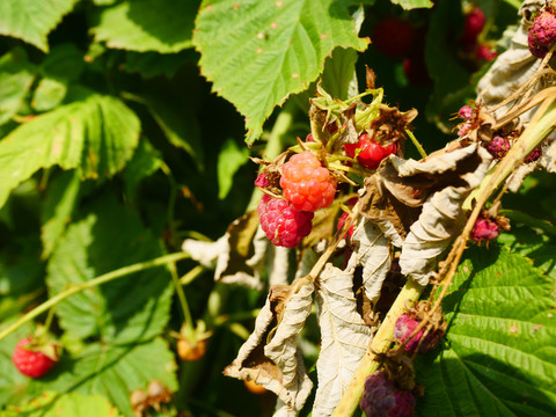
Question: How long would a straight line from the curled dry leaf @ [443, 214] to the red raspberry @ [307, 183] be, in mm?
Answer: approx. 39 mm

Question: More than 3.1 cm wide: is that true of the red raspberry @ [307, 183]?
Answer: no

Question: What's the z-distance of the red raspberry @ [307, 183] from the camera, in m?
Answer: approx. 0.217 m

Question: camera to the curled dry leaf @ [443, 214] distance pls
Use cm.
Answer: approx. 20.5 cm

